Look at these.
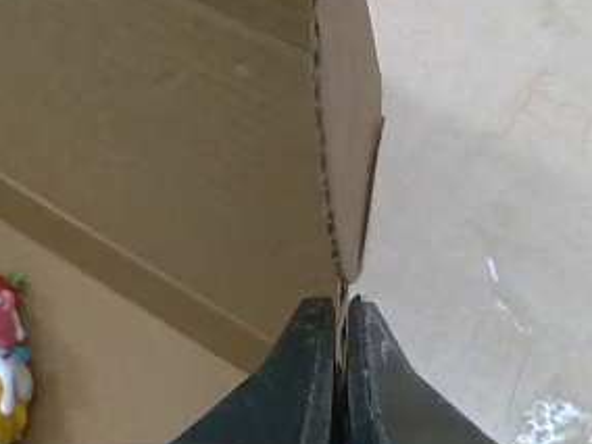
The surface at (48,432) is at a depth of 271 mm.
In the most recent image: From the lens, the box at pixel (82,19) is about 178 mm away.
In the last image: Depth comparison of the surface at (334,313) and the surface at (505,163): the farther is the surface at (505,163).
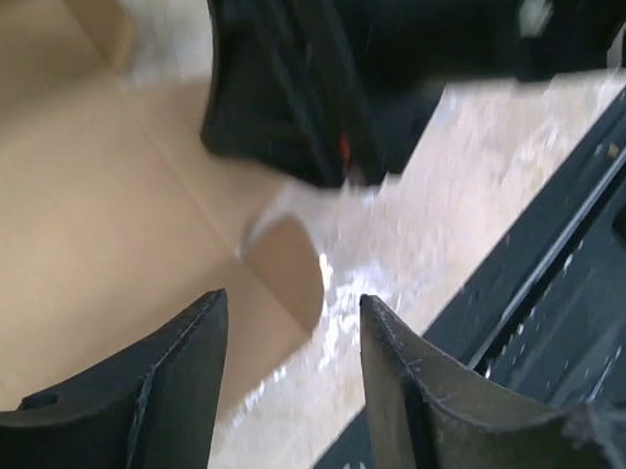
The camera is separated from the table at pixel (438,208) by 267 mm.
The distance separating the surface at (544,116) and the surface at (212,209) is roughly 221 mm.
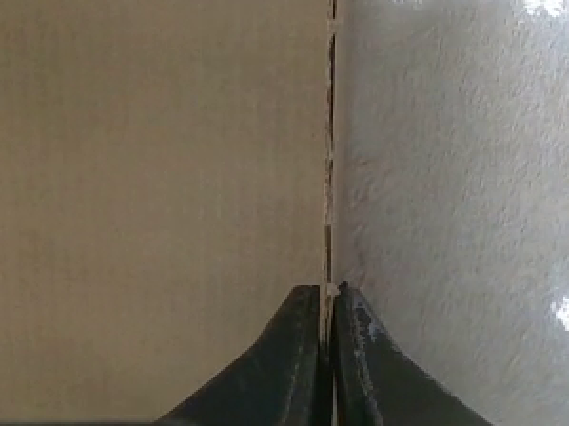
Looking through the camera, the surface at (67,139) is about 168 mm away.
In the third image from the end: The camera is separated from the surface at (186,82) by 169 mm.
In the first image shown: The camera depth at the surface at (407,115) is 315 mm.
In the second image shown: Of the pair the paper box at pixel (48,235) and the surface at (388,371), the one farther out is the paper box at pixel (48,235).
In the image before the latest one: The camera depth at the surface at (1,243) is 188 mm.
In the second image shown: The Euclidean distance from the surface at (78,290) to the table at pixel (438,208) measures 180 mm.
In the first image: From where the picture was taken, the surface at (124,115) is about 192 mm away.
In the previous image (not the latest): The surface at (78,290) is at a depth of 196 mm.
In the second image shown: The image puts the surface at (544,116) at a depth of 308 mm.
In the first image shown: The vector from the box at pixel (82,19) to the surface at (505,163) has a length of 185 mm.
